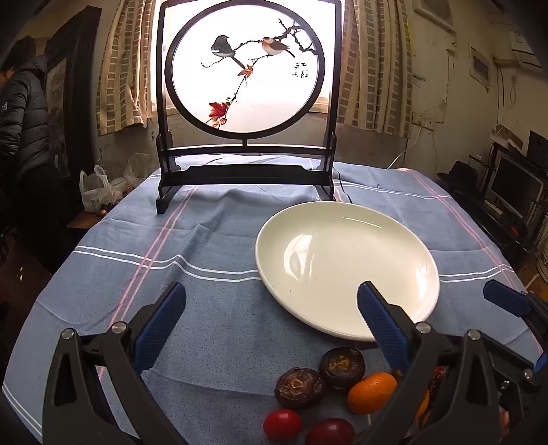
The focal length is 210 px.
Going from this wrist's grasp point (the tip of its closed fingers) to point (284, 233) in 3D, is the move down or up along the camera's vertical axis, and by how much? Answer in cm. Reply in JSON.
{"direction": "up", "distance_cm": 2.2}

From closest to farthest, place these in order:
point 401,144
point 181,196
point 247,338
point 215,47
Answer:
point 247,338
point 215,47
point 181,196
point 401,144

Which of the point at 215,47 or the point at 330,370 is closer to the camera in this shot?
the point at 330,370

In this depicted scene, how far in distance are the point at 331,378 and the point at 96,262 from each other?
34.6cm

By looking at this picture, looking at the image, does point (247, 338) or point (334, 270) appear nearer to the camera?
point (247, 338)

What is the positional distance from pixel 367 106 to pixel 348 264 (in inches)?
32.24

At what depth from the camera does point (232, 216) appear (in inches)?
14.52

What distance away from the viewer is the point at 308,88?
13.36 inches

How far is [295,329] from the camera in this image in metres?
0.199

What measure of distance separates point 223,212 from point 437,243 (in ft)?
1.388

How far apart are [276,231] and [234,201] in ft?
0.477

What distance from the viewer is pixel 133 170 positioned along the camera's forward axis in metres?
1.046

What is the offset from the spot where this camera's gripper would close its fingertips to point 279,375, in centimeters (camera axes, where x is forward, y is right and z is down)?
(2.7, 0.9, 10.3)

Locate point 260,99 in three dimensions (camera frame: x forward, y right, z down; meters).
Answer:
(0.344, -0.019, -0.235)

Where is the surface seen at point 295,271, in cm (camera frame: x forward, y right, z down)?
(26.1, 3.1, 5.9)

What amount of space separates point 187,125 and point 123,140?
477mm

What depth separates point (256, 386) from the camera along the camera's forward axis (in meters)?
0.147

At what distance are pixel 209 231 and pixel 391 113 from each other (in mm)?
972

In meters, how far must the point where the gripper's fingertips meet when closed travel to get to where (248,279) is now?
0.130

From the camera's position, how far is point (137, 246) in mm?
285

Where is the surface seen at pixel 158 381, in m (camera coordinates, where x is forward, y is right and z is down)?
(0.133, -0.103, 0.143)

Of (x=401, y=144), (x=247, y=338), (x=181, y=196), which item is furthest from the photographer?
(x=401, y=144)

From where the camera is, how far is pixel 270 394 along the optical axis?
0.460ft

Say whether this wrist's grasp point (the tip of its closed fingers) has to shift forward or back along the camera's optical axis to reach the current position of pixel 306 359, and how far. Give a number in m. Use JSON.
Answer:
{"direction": "forward", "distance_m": 0.040}

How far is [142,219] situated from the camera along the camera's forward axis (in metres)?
0.347

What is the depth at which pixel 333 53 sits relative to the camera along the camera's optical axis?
28.7 centimetres

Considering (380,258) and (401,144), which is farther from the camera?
(401,144)
